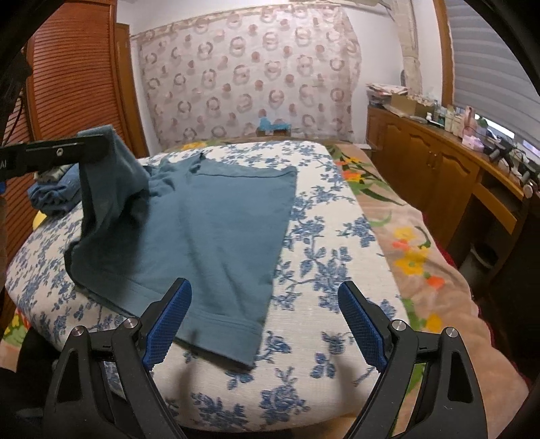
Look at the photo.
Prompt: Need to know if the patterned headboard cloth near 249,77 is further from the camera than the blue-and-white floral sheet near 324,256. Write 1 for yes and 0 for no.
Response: 1

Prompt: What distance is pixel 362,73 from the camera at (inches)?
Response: 58.7 in

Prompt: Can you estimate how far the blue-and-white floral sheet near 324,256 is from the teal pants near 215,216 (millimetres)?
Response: 128 mm

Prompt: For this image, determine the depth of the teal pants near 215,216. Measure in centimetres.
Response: 23.5 cm

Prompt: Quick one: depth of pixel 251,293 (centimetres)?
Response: 14.9 cm

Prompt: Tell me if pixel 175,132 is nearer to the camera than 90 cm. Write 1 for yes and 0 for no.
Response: 0

